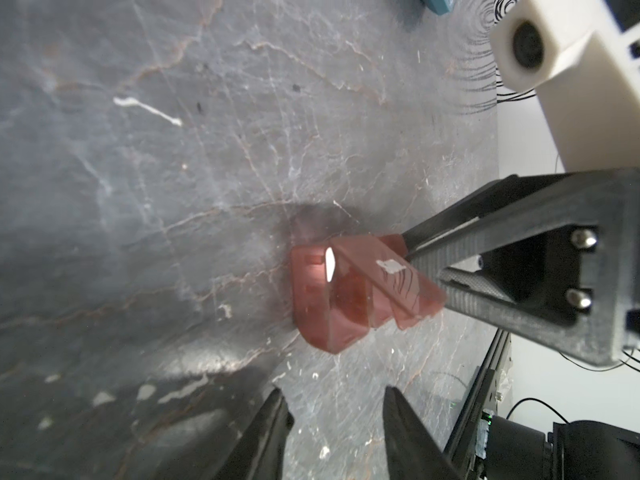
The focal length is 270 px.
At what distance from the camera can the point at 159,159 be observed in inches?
2.99

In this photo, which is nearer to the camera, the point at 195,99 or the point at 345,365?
the point at 195,99

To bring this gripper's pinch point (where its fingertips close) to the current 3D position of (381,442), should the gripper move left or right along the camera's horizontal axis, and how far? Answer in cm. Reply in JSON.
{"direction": "right", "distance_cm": 3.3}

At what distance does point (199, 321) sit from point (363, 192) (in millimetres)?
101

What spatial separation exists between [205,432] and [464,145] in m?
0.33

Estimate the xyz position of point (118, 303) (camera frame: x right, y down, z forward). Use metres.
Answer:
(-0.050, 0.015, 0.070)

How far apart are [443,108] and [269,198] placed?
0.21m

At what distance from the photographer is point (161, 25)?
7.6cm

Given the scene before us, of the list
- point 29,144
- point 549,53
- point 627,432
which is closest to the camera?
point 29,144

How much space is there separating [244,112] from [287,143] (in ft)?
0.07

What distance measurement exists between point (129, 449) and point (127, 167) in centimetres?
6.8

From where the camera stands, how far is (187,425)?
8.1cm

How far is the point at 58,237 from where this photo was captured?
6.2cm

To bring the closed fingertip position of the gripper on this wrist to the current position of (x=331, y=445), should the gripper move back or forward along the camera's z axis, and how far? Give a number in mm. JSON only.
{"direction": "forward", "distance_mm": 34}

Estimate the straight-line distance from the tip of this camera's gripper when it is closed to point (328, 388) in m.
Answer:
0.04

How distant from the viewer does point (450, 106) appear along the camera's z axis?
0.25 m

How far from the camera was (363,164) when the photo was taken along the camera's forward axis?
147 millimetres

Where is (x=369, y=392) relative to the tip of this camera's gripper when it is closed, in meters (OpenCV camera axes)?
(0.023, 0.031, 0.057)

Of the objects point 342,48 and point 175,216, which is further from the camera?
point 342,48

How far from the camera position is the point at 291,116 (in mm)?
110

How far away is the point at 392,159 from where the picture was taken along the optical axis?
0.17m

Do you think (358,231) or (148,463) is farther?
(358,231)

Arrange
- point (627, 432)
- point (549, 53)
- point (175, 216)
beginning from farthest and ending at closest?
point (627, 432) > point (549, 53) > point (175, 216)

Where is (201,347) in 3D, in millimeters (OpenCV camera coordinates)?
(-36, 31, 84)

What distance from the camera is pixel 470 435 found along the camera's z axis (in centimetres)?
27.5

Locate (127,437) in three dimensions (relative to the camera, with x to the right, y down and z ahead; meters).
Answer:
(-0.049, 0.047, 0.071)

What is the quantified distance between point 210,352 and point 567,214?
128mm
